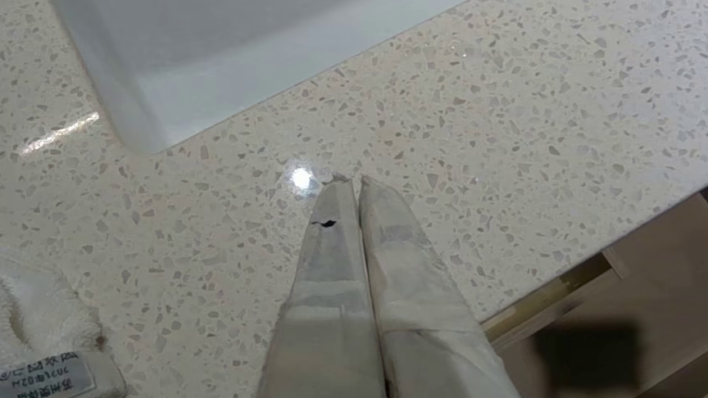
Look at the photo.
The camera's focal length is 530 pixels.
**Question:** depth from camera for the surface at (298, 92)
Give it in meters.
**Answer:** 0.237 m

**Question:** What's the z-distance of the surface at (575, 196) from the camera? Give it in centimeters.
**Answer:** 23.1 cm

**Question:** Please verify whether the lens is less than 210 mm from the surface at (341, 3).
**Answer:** No

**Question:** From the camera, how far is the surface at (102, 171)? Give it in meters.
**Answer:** 0.219 m

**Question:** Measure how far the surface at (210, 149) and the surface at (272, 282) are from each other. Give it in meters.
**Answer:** 0.065 m

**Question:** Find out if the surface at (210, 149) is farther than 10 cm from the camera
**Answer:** Yes

